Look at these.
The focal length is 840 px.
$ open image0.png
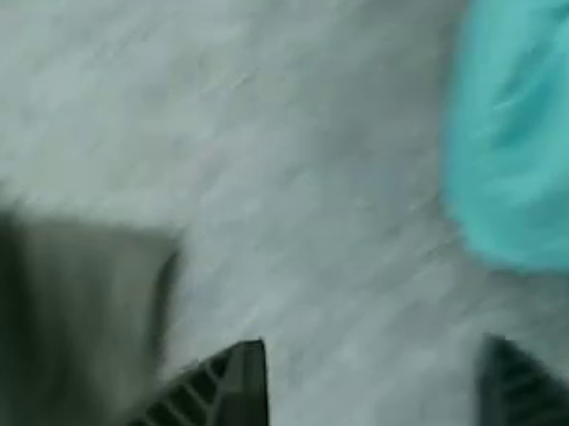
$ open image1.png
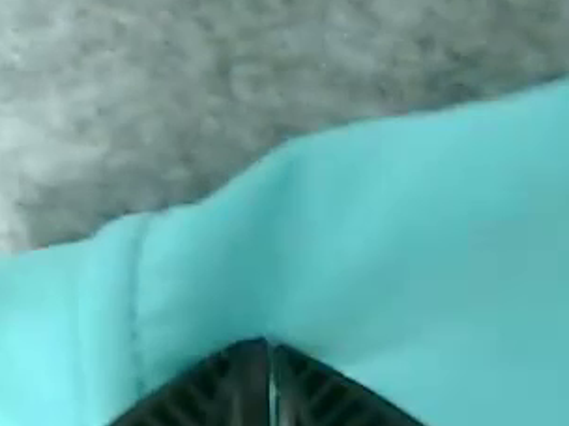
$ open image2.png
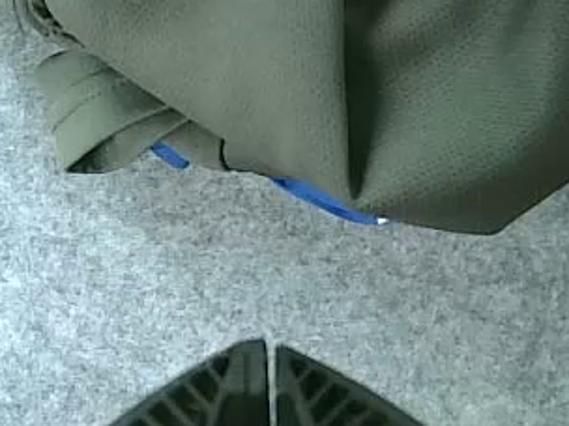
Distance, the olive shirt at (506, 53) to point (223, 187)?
~4.5 inches

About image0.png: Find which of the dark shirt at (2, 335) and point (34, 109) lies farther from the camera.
point (34, 109)

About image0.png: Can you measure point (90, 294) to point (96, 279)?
~0.2 inches

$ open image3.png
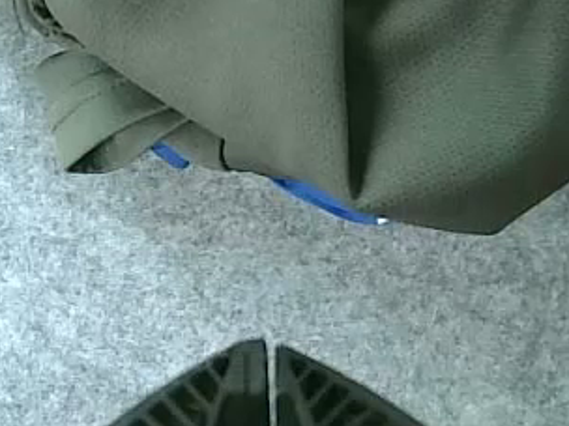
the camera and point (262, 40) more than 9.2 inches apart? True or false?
false

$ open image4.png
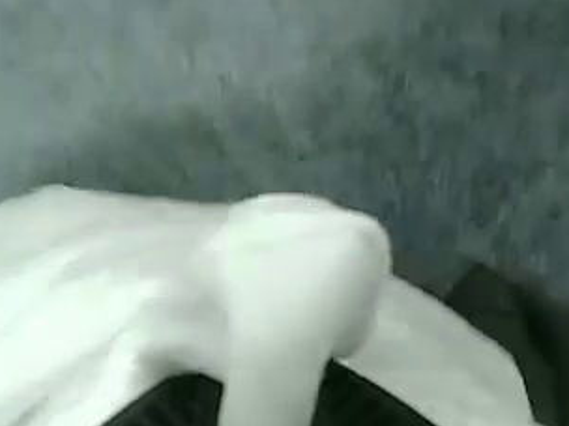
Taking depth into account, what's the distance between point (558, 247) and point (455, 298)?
~1.1 inches

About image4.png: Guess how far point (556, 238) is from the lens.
~8.2 inches

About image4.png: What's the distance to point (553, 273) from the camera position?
~8.2 inches

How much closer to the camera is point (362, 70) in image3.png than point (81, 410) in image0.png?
2.7 inches

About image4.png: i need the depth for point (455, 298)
~8.3 inches

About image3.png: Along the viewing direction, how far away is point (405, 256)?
~10.0 inches

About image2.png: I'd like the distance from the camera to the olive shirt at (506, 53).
~7.1 inches

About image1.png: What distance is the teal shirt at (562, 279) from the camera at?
~5.0 inches

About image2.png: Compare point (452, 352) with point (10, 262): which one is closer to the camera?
point (452, 352)

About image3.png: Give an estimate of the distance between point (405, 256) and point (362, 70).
~3.4 inches

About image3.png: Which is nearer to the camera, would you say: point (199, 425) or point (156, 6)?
point (199, 425)

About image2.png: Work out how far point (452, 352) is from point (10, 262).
~6.0 inches

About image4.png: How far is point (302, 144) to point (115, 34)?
~2.4 inches

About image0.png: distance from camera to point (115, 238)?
~10.4 inches

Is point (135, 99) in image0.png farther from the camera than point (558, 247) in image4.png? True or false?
true

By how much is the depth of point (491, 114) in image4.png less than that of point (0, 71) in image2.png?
2.9 inches

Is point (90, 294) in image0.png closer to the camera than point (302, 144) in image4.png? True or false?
false

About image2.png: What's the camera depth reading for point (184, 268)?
~10.8 inches

